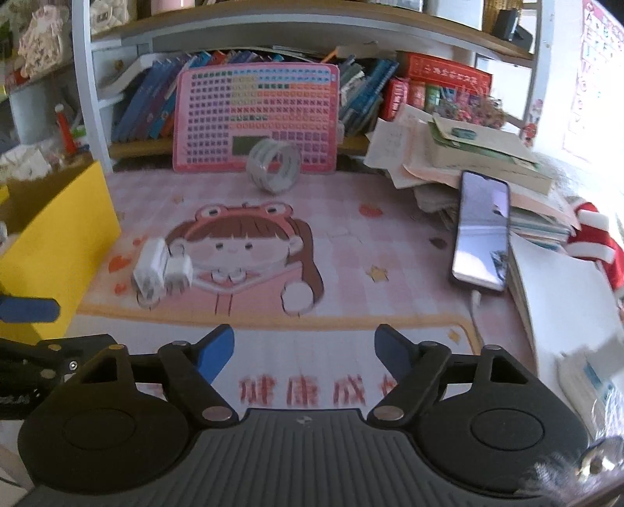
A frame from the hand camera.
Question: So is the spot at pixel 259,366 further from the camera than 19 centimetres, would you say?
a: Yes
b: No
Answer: a

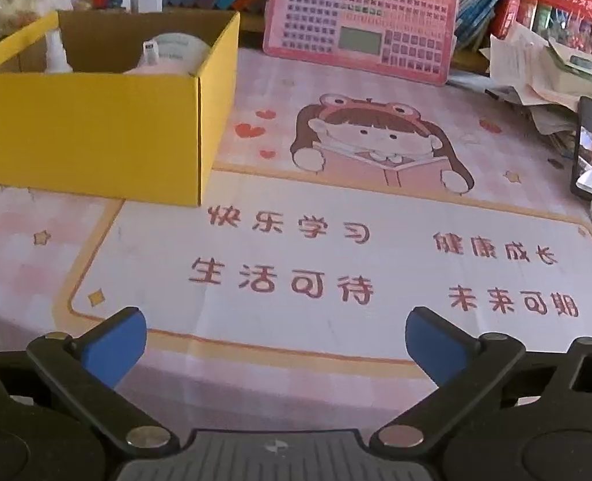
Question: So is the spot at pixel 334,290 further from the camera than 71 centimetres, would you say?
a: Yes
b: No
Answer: b

